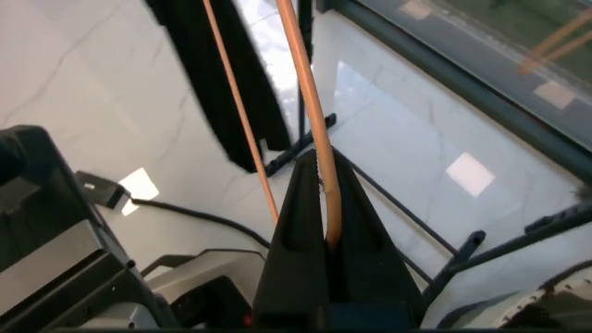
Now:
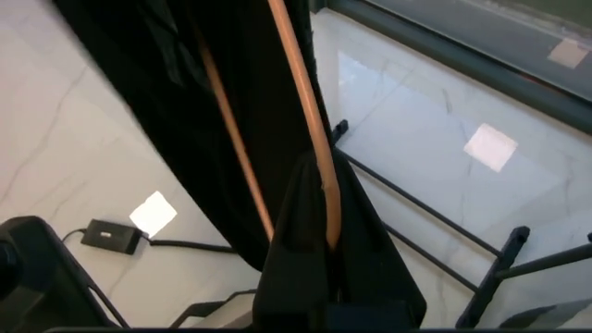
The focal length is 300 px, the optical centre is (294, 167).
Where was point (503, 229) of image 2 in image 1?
[463, 231]
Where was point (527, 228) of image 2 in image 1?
[484, 233]
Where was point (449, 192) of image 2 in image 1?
[419, 193]
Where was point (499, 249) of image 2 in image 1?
[457, 248]
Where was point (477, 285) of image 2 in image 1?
[432, 277]
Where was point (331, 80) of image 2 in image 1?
[328, 76]
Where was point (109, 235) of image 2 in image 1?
[93, 187]
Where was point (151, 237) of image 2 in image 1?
[133, 195]
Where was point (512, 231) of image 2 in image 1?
[471, 234]
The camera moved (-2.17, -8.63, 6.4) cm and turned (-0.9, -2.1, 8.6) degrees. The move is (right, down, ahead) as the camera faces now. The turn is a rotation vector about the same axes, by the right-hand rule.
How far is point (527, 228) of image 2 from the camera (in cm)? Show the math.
Same point in image 1: (484, 233)
Lens distortion: small
Corrected for the turn = (484, 233) rotated by (0.9, 2.1, -8.6) degrees = (507, 199)
Disparity in y = 199 − 228 = -29 px
Pixels from centre = 199 − 167 = 32 px
Depth = (focal length × move down − pixels from centre × move ahead) / disparity = (300 × (-8.63) − 32 × 6.4) / (-29) = (-2589 − 204.8) / (-29) = -2793.8 / (-29) = 96.3 cm
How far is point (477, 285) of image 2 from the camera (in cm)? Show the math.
Same point in image 1: (432, 277)
Lens distortion: small
Corrected for the turn = (432, 277) rotated by (0.9, 2.1, -8.6) degrees = (460, 251)
Disparity in y = 251 − 285 = -34 px
Pixels from centre = 251 − 167 = 84 px
Depth = (focal length × move down − pixels from centre × move ahead) / disparity = (300 × (-8.63) − 84 × 6.4) / (-34) = (-2589 − 537.6) / (-34) = -3126.6 / (-34) = 92.0 cm
